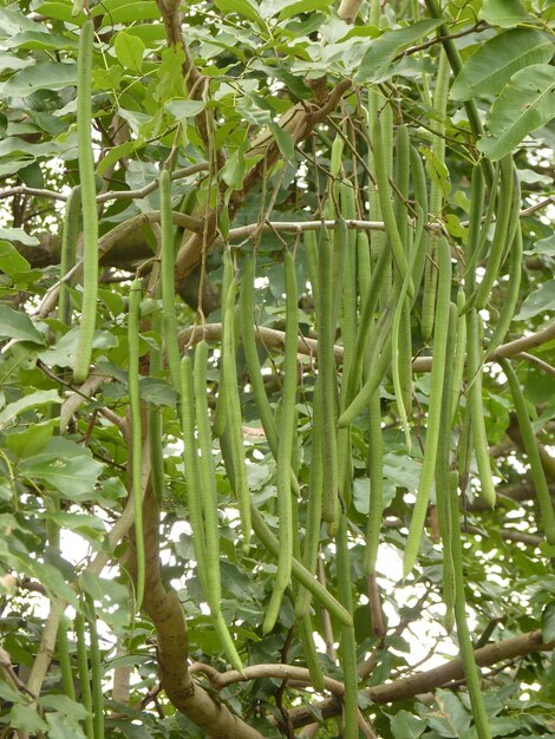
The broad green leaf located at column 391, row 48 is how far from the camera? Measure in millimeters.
2102 mm
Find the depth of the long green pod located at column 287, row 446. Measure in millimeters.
2084 mm
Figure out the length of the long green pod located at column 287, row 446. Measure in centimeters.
44 cm
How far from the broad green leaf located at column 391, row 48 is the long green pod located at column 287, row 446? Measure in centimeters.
48 cm
